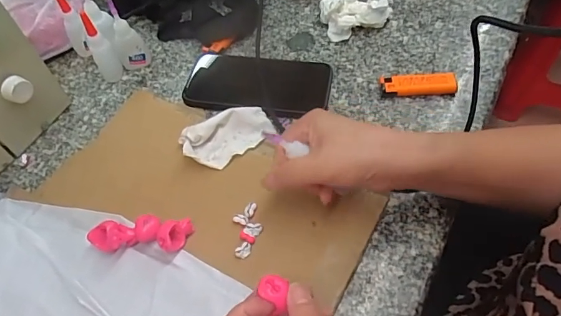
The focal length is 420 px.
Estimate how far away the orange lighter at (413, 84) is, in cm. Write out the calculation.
Opposite edges: (380, 85), (457, 82)
Actual size ≈ 8.5 cm
Apparent size = √((457 − 380)² + (85 − 82)²) = 77 px
Depth = focal length × actual size / apparent size = 420 × 8.5 / 77 = 46.4 cm
